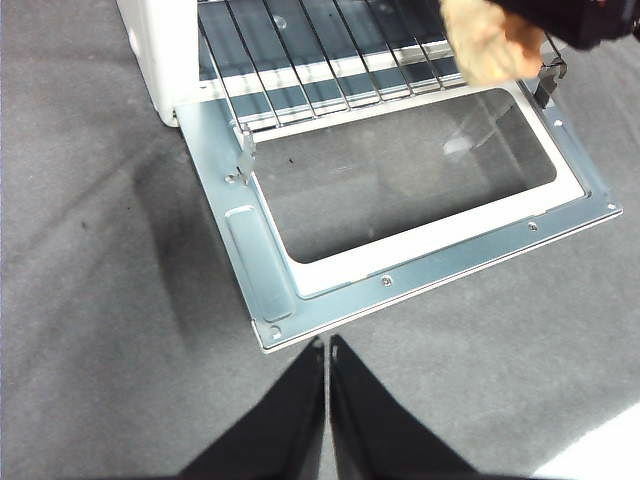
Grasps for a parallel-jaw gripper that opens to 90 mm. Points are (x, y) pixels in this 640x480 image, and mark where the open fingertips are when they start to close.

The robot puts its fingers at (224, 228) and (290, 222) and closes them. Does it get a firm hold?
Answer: No

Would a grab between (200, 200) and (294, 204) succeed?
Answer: No

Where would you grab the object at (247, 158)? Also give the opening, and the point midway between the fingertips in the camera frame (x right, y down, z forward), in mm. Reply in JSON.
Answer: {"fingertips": [[223, 164], [270, 161]], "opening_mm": 29, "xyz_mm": [-49, -48, 278]}

